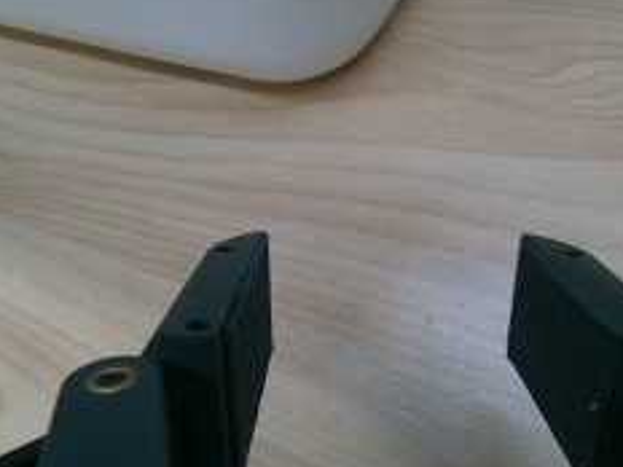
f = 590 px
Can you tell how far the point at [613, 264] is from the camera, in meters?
Maybe 0.137 m.
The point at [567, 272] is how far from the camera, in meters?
0.087 m from the camera.
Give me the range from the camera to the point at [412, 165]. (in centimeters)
It's roughly 16.5 cm from the lens.
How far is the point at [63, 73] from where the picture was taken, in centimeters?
Somewhere near 21.8 cm.
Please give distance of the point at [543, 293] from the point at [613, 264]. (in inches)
About 2.4 in, straight-line.
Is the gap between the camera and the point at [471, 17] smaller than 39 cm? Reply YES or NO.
YES
